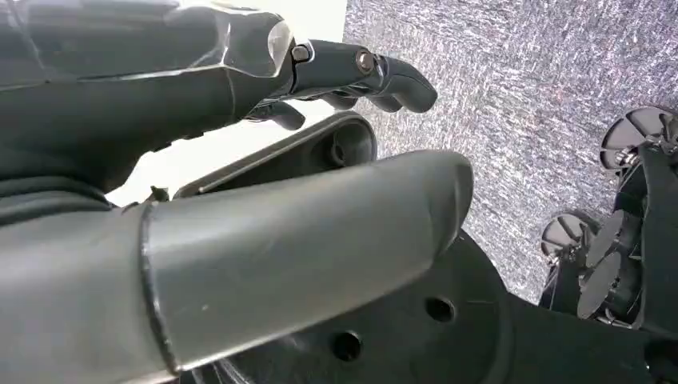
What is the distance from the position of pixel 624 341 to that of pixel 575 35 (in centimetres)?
47.1

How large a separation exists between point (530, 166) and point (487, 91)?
0.511 ft

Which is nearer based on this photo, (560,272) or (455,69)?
(560,272)

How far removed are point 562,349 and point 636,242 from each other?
0.158 m

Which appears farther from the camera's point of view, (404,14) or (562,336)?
(404,14)

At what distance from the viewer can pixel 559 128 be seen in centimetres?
51.9

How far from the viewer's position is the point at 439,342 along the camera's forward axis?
98mm

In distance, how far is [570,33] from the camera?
479mm

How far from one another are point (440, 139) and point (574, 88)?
28.2 centimetres

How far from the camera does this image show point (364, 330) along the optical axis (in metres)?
0.088

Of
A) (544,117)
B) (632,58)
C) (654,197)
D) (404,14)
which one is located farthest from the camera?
(404,14)

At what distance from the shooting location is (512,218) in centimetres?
62.9

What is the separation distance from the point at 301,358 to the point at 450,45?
703mm

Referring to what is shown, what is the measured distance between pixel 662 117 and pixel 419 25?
47.1cm

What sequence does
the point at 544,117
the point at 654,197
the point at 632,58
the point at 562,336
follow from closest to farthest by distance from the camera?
the point at 562,336 < the point at 654,197 < the point at 632,58 < the point at 544,117

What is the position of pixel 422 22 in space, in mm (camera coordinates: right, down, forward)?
(163, -359, 715)

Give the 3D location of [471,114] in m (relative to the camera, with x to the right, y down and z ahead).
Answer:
(0.243, -0.154, 0.658)

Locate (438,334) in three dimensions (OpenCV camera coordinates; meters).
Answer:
(0.027, 0.041, 0.099)

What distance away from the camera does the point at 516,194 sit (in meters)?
0.608

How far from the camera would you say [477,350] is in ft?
0.325

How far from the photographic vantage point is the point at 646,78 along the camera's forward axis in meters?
0.416

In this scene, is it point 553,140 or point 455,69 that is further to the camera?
point 455,69

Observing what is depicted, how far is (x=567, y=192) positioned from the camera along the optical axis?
1.730 ft
